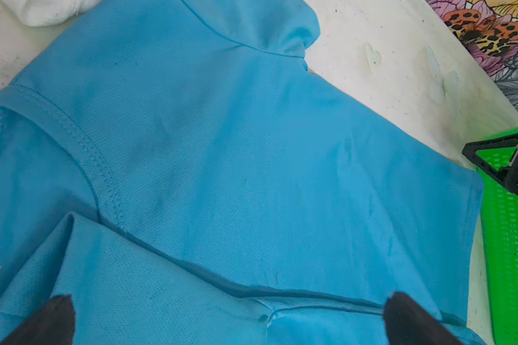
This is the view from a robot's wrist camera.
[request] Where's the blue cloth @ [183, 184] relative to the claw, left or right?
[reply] Left
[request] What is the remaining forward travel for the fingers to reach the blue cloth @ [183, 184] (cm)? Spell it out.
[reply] Thirteen centimetres
